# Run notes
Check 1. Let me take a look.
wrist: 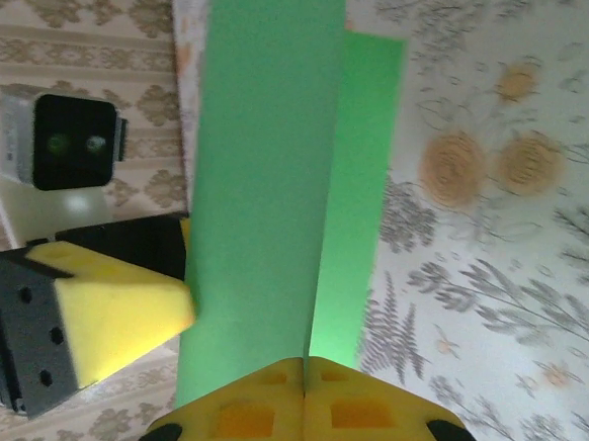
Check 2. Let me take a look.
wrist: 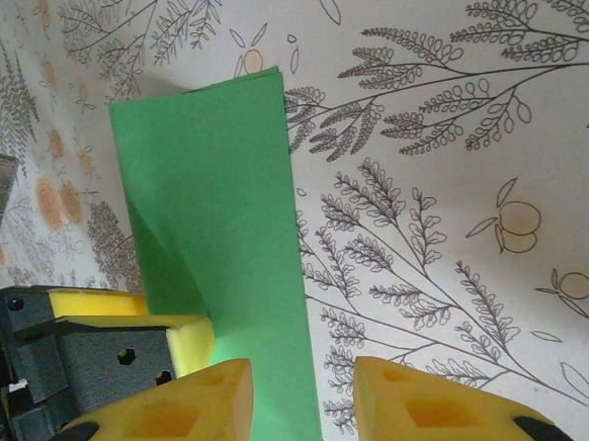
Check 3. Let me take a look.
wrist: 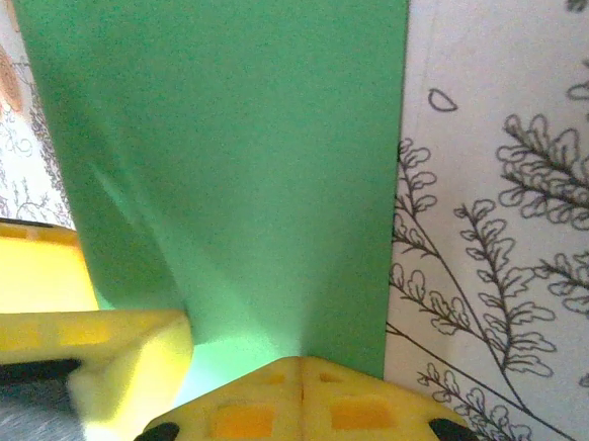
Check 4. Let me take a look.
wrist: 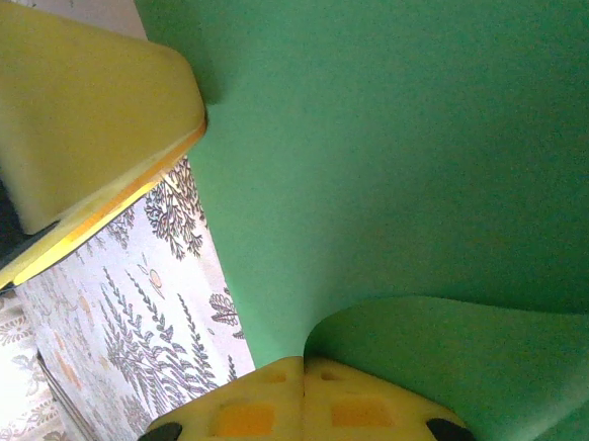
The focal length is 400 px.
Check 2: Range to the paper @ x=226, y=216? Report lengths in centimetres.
17
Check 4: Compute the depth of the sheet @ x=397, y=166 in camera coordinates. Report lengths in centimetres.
6
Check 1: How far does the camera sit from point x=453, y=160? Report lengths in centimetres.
21
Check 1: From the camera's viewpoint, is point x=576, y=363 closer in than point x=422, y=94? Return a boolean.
True
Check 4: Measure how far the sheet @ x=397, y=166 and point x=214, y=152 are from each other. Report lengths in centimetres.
5
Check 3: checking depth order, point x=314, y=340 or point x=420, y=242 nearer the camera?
point x=420, y=242
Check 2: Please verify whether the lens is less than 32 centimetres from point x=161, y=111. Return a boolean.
True
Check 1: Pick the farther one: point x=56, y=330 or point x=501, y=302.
point x=501, y=302
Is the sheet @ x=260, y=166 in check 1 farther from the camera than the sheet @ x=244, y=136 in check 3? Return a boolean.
True
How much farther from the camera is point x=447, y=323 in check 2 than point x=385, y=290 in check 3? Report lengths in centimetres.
5
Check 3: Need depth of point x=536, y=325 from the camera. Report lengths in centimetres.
5
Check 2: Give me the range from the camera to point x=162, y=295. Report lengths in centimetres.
21
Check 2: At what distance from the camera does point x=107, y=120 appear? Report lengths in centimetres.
21
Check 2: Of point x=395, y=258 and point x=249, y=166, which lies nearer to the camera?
point x=395, y=258
